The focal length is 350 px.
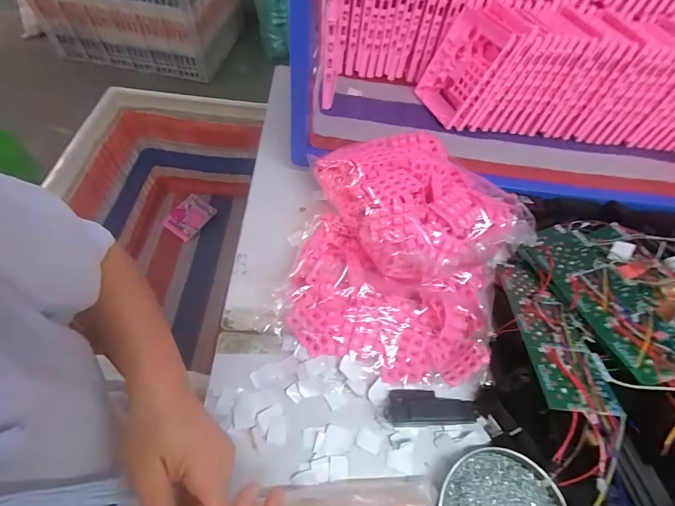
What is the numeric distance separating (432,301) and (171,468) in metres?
0.316

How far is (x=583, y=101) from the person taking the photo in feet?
1.926

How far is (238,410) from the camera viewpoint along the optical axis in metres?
0.393

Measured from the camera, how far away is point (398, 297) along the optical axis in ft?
1.414

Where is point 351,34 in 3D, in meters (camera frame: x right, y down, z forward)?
(0.027, -0.412, 0.648)

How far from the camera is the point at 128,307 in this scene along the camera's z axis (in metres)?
0.355

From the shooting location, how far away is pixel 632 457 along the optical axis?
34.4cm

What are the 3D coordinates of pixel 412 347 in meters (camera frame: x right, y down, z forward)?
(0.091, 0.115, 0.421)

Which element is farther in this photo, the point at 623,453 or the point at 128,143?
the point at 128,143

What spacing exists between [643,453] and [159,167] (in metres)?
1.460

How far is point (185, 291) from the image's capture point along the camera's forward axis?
1.169m

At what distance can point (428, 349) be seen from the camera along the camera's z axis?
43.9 centimetres

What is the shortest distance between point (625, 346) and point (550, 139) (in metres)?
0.423

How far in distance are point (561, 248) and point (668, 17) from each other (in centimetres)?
48.6

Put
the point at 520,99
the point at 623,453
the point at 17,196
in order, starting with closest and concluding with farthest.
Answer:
1. the point at 17,196
2. the point at 623,453
3. the point at 520,99

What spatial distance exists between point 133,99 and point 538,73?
1115 millimetres

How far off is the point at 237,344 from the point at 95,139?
1035mm

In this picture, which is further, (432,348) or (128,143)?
(128,143)

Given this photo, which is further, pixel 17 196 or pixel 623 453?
pixel 623 453

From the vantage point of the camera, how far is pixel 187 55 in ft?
5.390

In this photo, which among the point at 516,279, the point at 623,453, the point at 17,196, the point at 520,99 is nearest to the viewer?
the point at 17,196

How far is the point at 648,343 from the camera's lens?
0.365 metres

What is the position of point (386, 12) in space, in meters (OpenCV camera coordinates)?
(0.089, -0.434, 0.622)
